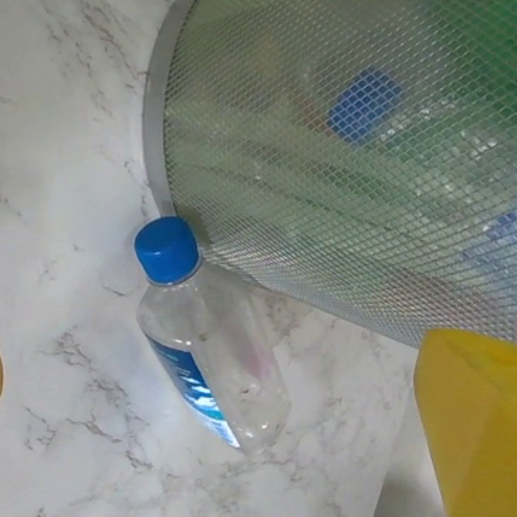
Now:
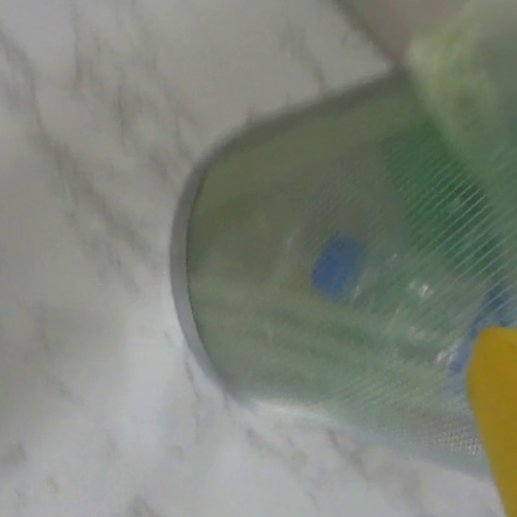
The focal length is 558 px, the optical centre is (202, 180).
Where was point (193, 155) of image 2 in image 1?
out of view
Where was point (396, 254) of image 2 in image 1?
[453, 95]
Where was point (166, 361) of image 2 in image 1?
[122, 192]
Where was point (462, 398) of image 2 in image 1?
[486, 269]
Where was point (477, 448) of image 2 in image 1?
[476, 326]
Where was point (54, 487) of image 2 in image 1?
out of view
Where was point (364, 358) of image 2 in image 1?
[373, 213]
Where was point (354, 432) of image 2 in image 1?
[320, 298]
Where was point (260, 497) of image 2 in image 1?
hidden
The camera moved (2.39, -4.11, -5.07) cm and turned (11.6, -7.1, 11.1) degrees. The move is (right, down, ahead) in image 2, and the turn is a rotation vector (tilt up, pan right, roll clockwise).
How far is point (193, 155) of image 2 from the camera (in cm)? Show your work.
Match in image 1: out of view, so can't triangulate
Depth ≈ 38.4 cm
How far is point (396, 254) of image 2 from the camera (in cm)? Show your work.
Match in image 1: (453, 95)
Lens distortion: small
With the camera's turn undone = (453, 95) rotated by (-11.6, 7.1, -11.1) degrees = (524, 151)
Disparity in x = 524 - 396 = 128 px
Pixels from centre = 524 - 202 = 322 px
Depth = (focal length · move right - pixels from centre · move ahead) / disparity = (558 · 2.39 - 322 · (-5.07)) / 128 = (1333.62 - (-1632.54)) / 128 = 2966.16 / 128 = 23.2 cm
